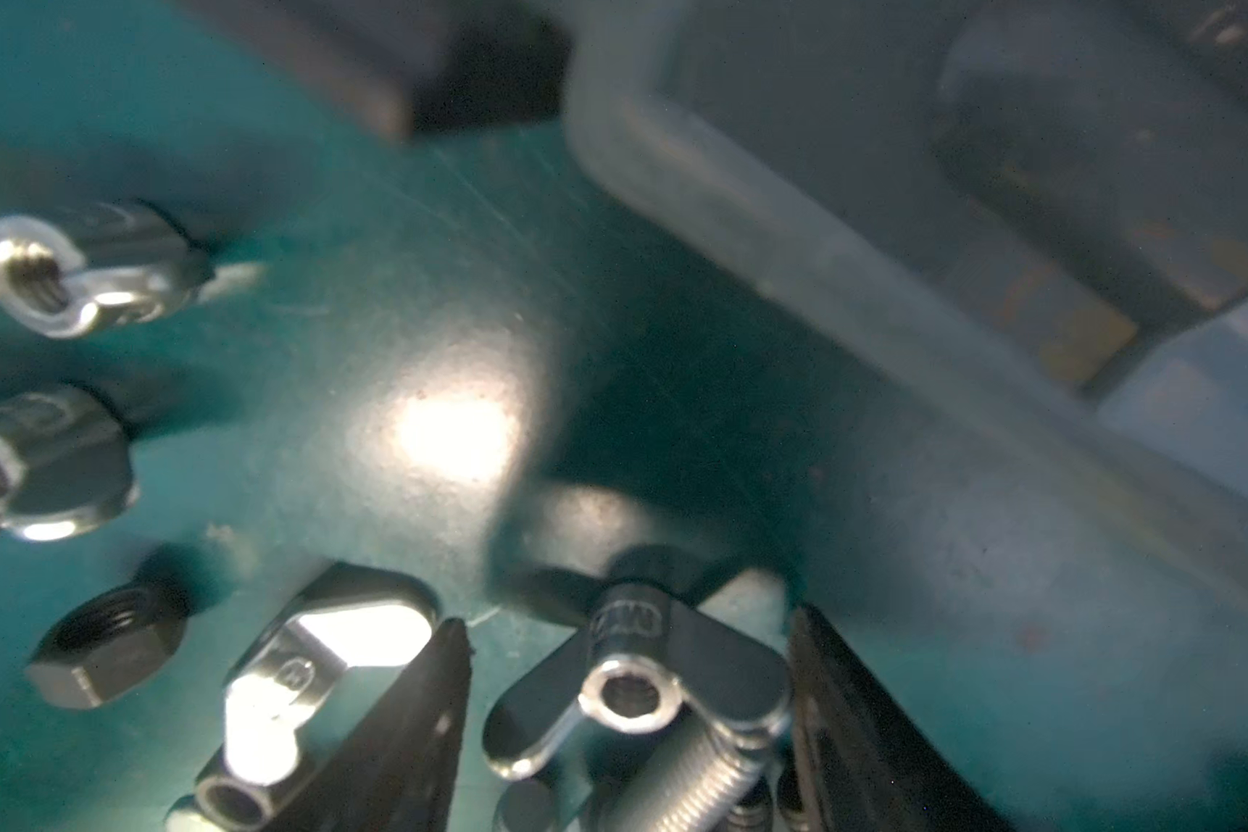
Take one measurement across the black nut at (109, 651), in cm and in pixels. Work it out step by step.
Physical size ≈ 1.9 cm
Opposite edges: (83, 605), (131, 688)
Size in the image = √((131 - 83)² + (688 - 605)²) = 96 px
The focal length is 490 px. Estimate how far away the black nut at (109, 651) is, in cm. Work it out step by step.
Depth = focal length · physical size / size in the image = 490 · 1.9 / 96 = 9.7 cm
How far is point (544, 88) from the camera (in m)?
0.070
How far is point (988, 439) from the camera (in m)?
0.080
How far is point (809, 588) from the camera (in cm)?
9.3
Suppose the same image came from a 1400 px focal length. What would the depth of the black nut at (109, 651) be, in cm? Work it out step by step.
Depth = focal length · physical size / size in the image = 1400 · 1.9 / 96 = 27.7 cm
